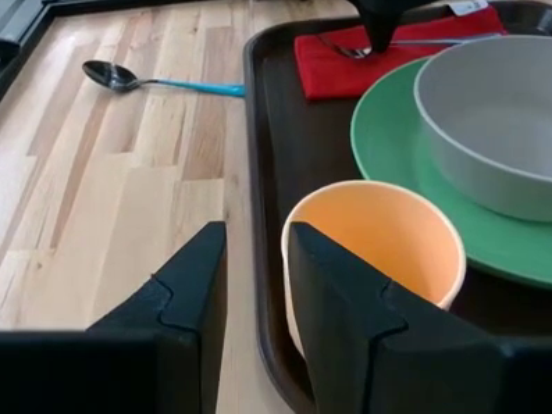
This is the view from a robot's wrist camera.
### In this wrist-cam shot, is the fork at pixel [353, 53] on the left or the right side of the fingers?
That's right.

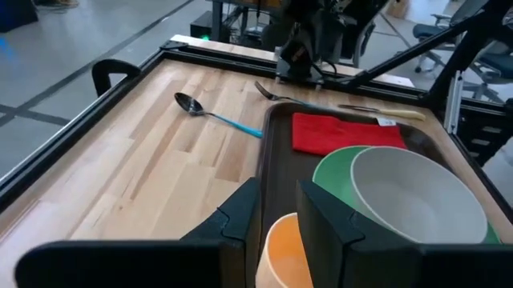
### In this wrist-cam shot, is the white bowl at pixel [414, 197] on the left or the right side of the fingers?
That's right.

